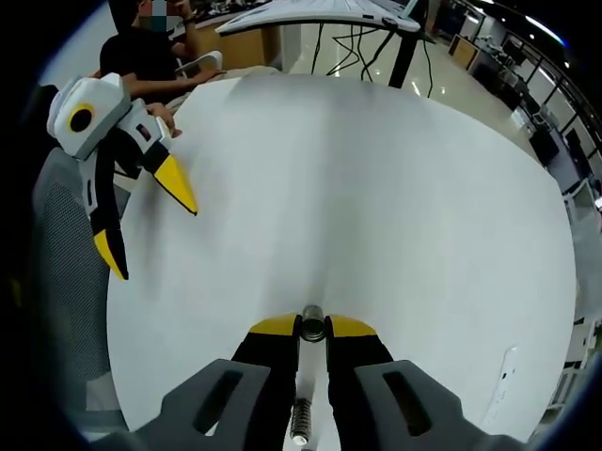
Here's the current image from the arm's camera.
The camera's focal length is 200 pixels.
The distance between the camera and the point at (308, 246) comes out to 18.2cm.
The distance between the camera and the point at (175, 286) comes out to 16.6cm.
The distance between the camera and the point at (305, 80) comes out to 27.3cm.
